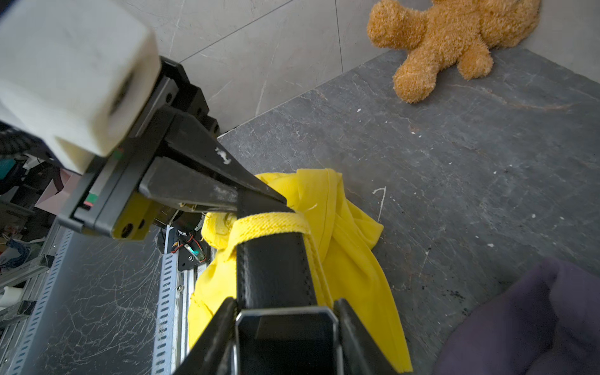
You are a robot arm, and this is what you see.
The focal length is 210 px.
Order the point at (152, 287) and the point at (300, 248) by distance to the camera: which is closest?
point at (300, 248)

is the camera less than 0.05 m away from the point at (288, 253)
No.

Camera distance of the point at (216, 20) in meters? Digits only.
0.484

